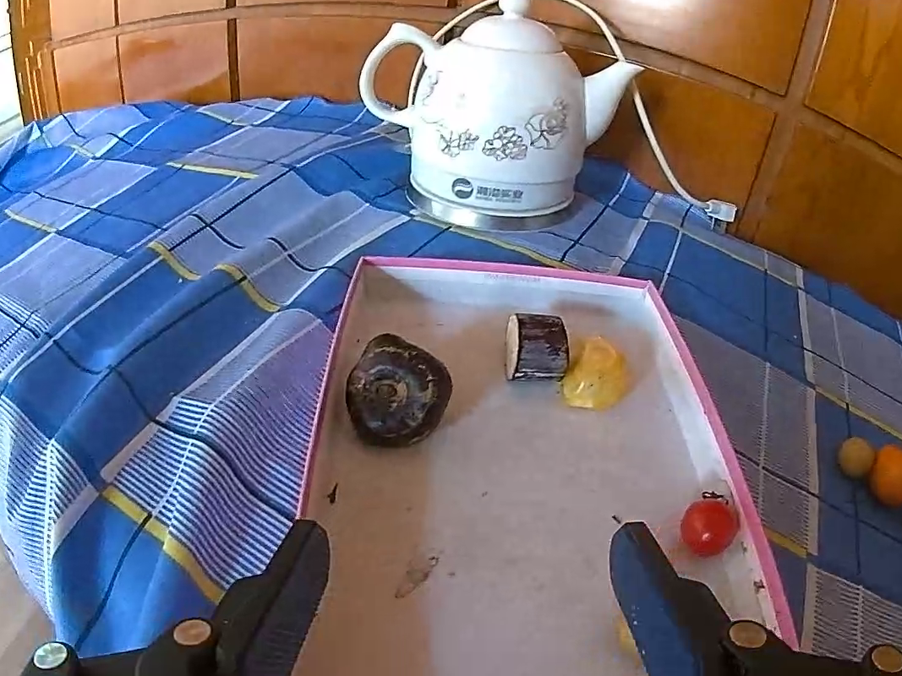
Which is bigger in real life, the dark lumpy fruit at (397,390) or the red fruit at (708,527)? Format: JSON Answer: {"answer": "dark lumpy fruit"}
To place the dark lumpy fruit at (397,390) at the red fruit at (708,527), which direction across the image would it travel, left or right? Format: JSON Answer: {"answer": "right"}
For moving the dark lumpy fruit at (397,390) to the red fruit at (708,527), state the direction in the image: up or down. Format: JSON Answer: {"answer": "down"}
